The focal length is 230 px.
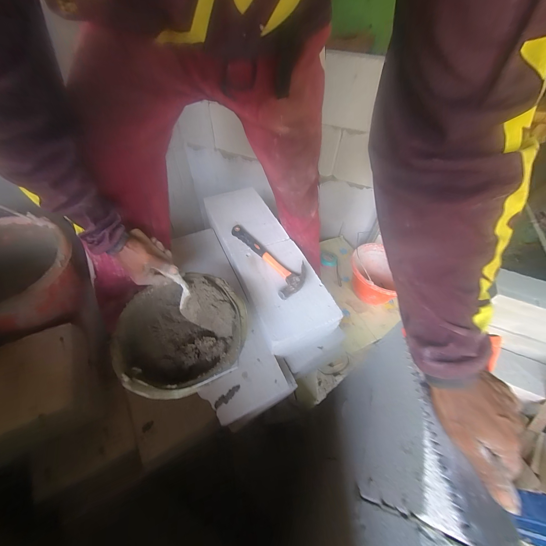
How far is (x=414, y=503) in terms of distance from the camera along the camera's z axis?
0.835ft

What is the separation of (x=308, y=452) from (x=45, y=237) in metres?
1.433

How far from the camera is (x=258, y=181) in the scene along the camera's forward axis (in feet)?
4.089

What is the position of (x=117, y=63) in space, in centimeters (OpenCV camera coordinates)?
(-24.8, -33.4, 37.1)

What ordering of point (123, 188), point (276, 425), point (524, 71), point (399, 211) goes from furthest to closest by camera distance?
point (276, 425) > point (123, 188) > point (399, 211) > point (524, 71)

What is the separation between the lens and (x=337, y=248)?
1203 mm

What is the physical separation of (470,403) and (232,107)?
594 millimetres

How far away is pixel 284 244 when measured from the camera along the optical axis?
28.50 inches

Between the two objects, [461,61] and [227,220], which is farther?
[227,220]

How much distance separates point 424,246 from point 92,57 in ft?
1.777

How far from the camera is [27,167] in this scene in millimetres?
301

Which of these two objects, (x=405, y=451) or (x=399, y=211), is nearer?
(x=399, y=211)

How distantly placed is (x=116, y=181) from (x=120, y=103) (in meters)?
0.149

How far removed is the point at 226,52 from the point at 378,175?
0.360 meters

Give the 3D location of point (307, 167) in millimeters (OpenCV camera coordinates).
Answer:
(84, -255, 563)

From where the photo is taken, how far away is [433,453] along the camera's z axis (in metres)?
0.264

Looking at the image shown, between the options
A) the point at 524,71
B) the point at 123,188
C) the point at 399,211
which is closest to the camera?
the point at 524,71

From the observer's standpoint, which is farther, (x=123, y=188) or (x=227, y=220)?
(x=227, y=220)

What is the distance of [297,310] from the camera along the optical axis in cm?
59.1

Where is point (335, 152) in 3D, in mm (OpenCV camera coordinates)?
(264, -514, 988)

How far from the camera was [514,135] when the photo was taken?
17.7 cm

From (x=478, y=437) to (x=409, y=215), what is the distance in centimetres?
24.0

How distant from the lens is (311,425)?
131.4cm
